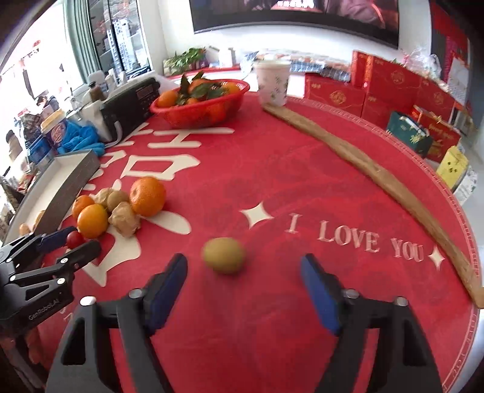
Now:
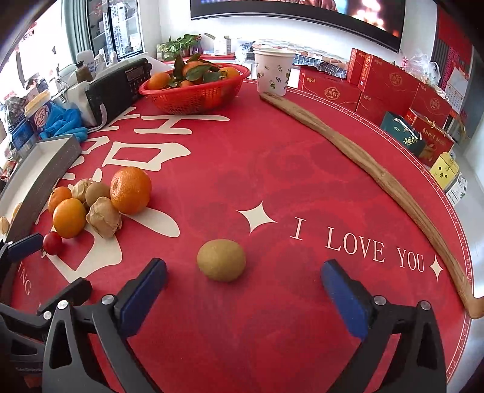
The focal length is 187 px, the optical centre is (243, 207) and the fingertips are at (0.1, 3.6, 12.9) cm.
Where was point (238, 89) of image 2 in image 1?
[240, 102]
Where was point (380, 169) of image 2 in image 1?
[376, 168]
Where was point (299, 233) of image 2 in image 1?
[295, 226]
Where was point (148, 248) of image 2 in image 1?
[163, 244]
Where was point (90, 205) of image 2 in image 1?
[112, 210]
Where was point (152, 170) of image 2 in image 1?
[166, 179]
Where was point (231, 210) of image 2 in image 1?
[235, 210]
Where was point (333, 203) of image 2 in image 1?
[328, 200]
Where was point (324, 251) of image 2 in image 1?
[317, 242]
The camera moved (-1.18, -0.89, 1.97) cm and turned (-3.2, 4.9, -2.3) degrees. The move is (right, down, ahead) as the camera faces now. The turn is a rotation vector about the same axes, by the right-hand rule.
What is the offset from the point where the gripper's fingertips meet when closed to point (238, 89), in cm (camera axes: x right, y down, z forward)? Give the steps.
In image 1: (240, 102)
Lens distortion: too large to triangulate
Depth ≈ 22.8 cm
Right of the camera ≈ -0.8 cm
Down from the camera ≈ -16.8 cm
From the fingertips = (right, down, depth) - fingertips = (-0.8, -16.8, 22.8) - (0.1, 3.6, 12.9) = (-0.9, -20.4, 9.9) cm
Between the fingers? no
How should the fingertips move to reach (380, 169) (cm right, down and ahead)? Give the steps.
In image 1: (376, 168)
Lens distortion: too large to triangulate
Depth ≈ 16.2 cm
Right of the camera ≈ 15.0 cm
Down from the camera ≈ -4.1 cm
From the fingertips = (right, down, depth) - fingertips = (15.0, -4.1, 16.2) - (0.1, 3.6, 12.9) = (14.9, -7.7, 3.3) cm
Between the fingers? no
